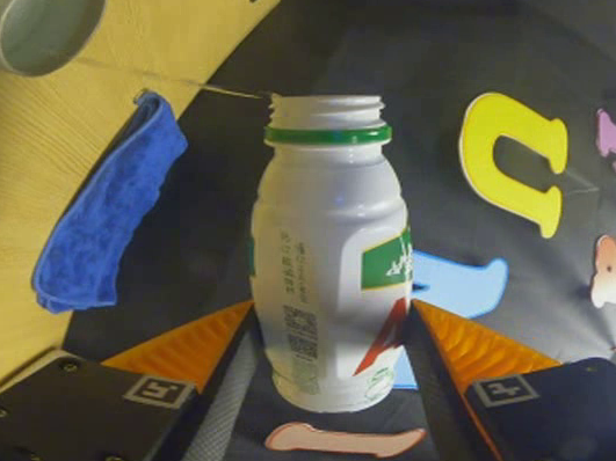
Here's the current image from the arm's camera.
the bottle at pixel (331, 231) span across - 51 mm
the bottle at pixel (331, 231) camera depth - 105 mm
